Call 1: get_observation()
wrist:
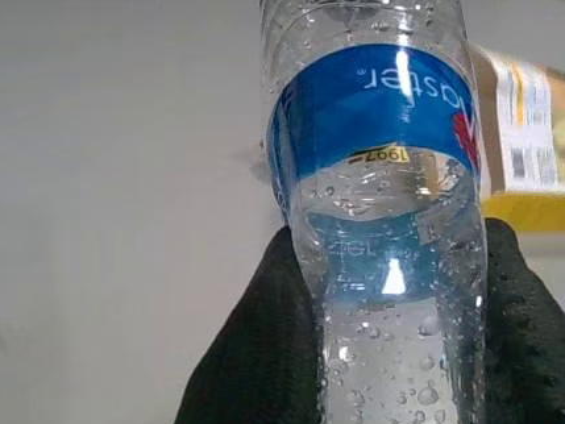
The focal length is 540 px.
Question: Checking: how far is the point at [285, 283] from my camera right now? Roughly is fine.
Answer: 3 inches

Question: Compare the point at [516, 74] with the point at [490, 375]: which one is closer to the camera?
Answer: the point at [490, 375]

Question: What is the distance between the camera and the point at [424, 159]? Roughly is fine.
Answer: 3 inches

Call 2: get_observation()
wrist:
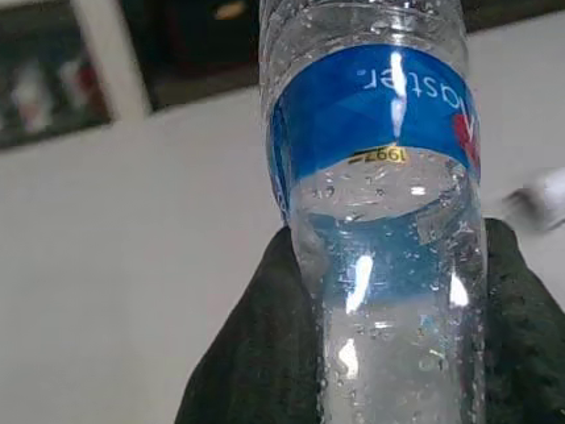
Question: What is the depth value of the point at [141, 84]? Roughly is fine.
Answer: 41 inches

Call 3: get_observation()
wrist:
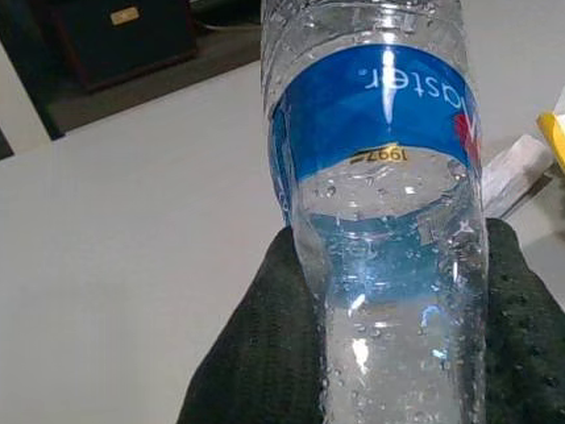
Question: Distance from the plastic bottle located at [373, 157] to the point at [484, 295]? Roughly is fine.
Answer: 1 inch

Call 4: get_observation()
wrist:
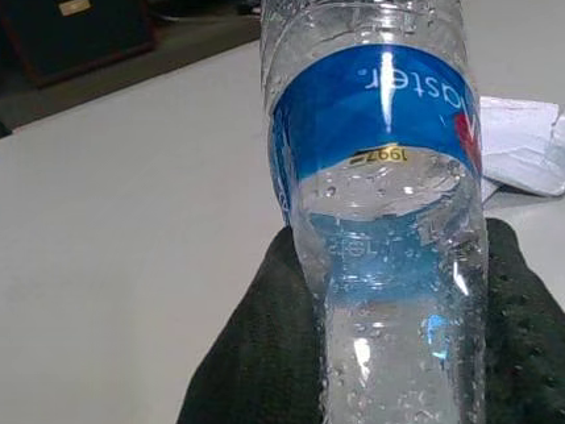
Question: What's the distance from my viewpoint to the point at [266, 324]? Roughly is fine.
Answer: 3 inches

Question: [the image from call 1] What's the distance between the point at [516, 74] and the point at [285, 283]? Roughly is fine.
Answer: 10 inches

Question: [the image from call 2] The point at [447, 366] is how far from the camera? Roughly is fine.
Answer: 3 inches

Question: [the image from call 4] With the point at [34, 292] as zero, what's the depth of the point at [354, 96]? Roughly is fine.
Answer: -9 inches

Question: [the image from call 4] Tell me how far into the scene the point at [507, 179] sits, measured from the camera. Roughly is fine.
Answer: 11 inches

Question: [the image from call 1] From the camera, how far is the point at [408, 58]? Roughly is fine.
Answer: 4 inches

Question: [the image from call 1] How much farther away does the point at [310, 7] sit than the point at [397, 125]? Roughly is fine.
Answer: 1 inch

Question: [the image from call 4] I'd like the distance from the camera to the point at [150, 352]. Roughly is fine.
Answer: 10 inches

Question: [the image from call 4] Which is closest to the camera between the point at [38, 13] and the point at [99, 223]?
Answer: the point at [99, 223]

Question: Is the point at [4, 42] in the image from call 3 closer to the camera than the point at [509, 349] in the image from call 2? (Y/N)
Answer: N

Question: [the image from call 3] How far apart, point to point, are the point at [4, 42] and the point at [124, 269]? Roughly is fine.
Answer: 29 inches

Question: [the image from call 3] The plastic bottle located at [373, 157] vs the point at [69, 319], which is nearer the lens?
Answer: the plastic bottle located at [373, 157]

